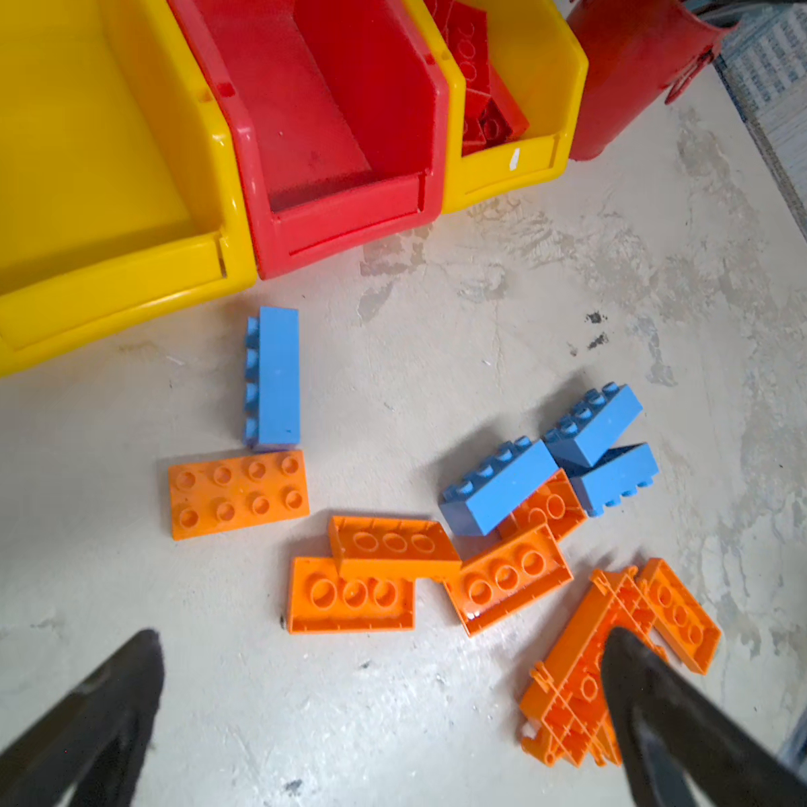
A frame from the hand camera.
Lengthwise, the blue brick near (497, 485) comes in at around 7.0 centimeters.
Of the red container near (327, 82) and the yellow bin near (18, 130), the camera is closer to the yellow bin.
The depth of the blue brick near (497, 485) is 24.6 centimeters.
